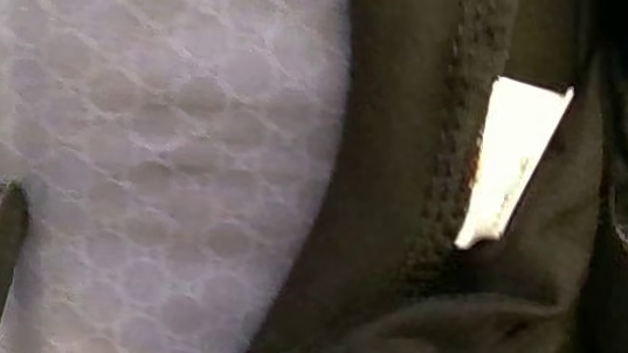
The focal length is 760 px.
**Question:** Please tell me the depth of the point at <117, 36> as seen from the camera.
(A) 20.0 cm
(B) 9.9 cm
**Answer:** (B)

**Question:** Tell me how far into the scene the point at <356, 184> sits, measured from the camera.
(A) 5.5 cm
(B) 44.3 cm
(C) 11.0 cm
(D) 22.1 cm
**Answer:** (C)

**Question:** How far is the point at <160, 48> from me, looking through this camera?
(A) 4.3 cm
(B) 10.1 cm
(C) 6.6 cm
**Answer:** (B)

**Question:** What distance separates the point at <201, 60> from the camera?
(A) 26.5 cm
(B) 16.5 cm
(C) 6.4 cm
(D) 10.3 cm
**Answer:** (D)

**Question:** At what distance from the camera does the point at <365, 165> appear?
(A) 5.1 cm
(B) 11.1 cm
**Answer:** (B)

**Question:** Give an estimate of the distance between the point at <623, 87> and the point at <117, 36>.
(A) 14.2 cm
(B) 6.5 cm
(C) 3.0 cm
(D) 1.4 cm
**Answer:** (B)

